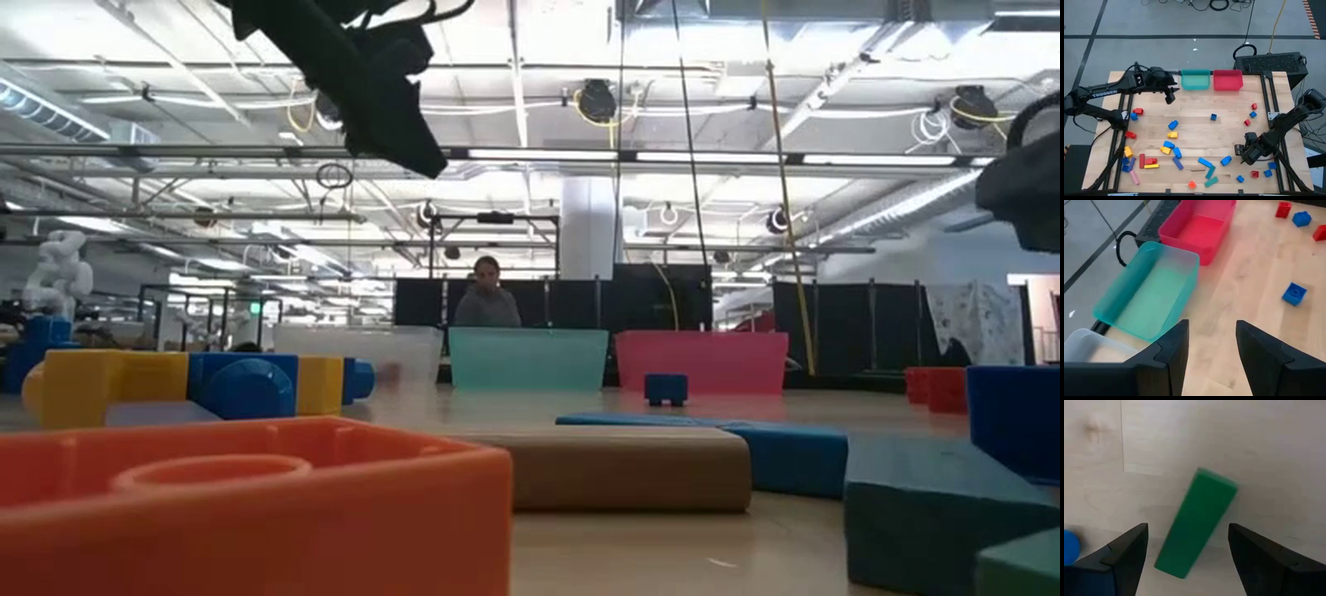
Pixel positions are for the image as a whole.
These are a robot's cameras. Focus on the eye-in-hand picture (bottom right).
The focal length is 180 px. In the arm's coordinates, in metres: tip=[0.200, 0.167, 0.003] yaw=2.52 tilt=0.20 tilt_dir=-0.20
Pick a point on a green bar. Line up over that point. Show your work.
Green bar: at (1197, 522)
Going straight down, the gripper lands at: (1189, 529)
Gap right in the picture ≈ 0.005 m
Gap up in the picture ≈ 0.006 m
Picture right, in the arm's axes = (cos(yaw), sin(yaw)) = (cos(2.52), sin(2.52)) = (-0.813, 0.582)
Picture up, in the arm's axes = (-sin(yaw), cos(yaw)) = (-0.582, -0.813)
Move = gap right × picture right + gap up × picture up = 0.005 × (-0.813, 0.582) + 0.006 × (-0.582, -0.813) = (-0.008, -0.002) m
New position = tip + move = (0.200, 0.167) + (-0.008, -0.002) = (0.192, 0.165) m
Length of the move = √((-0.008)² + (-0.002)²) = 0.008 m
Lined up to begin with (within 0.02 m)? 0.008 < 0.02, so yes
